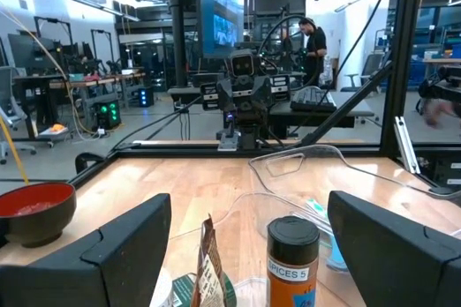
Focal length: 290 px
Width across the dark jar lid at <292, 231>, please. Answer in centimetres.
approximately 4.2cm

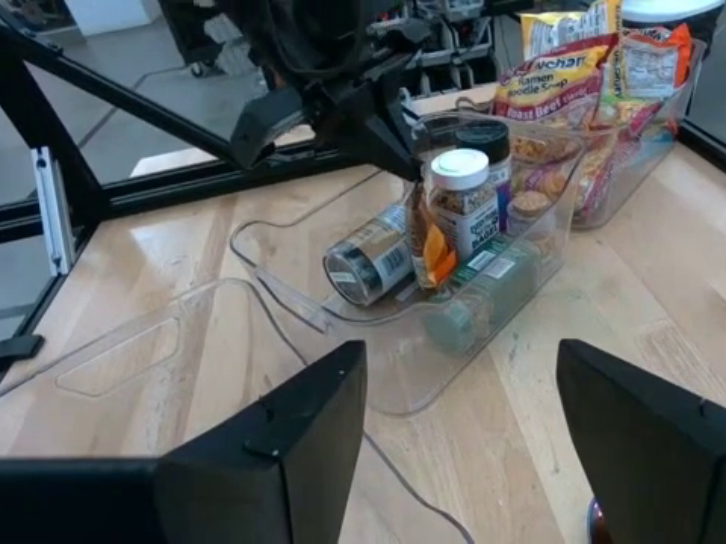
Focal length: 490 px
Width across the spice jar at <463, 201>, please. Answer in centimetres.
approximately 5.2cm

